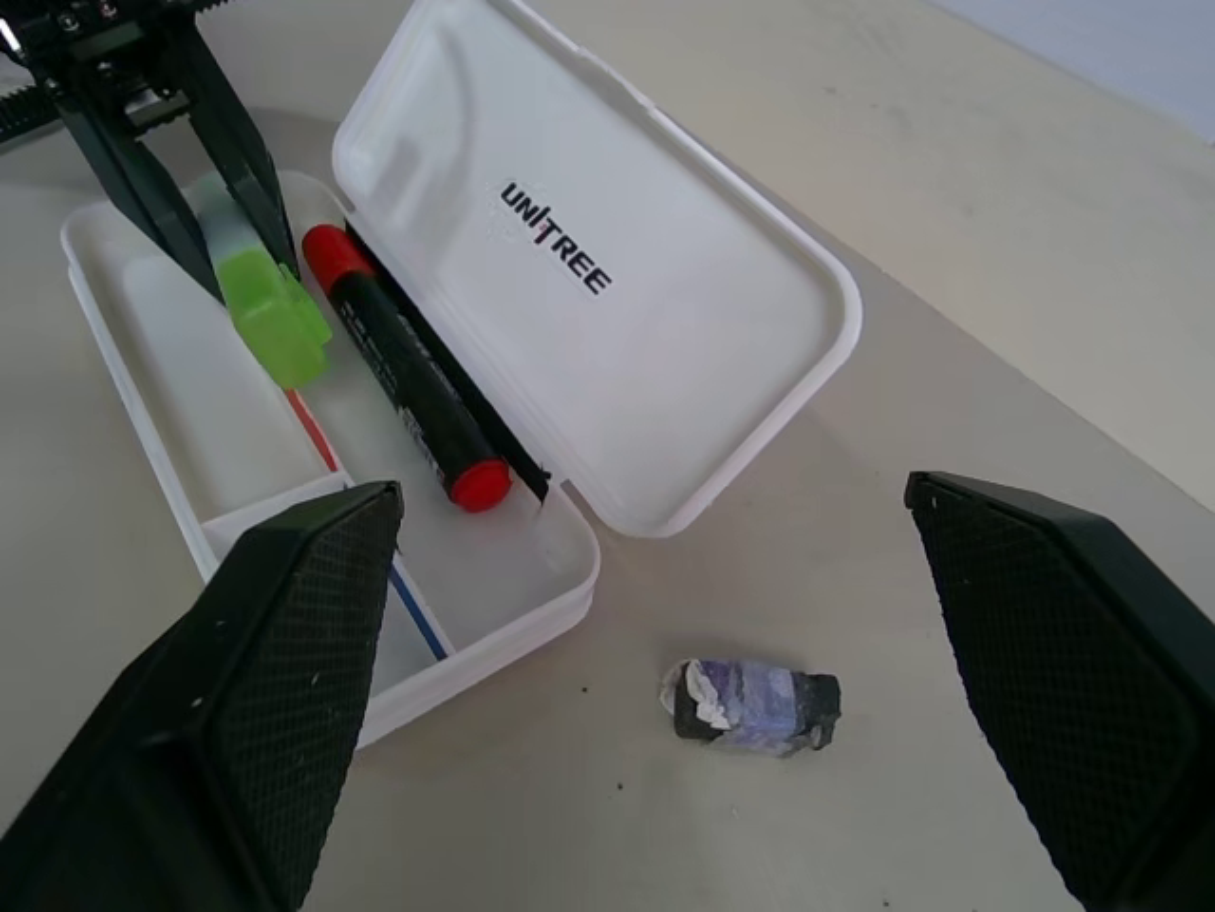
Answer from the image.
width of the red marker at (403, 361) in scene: 16 mm.
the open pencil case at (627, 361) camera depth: 193 mm.
